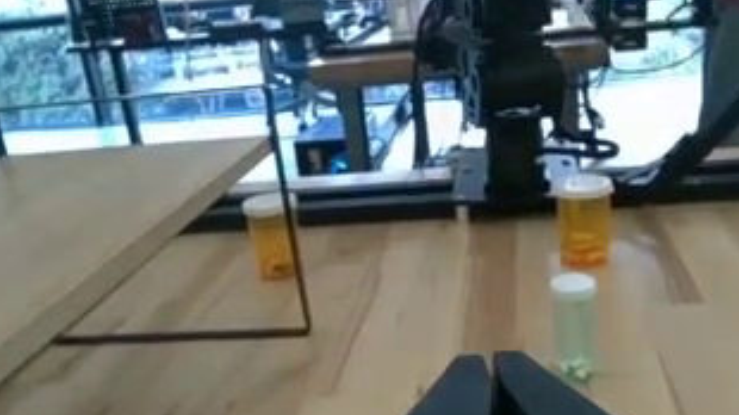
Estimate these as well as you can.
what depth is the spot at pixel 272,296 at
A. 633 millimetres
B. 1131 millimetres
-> A
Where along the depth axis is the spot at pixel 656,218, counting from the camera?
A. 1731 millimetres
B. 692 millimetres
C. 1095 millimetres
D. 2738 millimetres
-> B
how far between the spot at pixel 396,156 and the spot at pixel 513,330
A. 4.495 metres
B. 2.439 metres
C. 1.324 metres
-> B
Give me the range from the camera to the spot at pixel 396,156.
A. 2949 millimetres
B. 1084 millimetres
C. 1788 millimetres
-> A
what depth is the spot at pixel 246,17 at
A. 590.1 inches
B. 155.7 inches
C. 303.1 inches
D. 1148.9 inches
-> B
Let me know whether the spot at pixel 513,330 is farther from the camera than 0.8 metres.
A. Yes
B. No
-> B
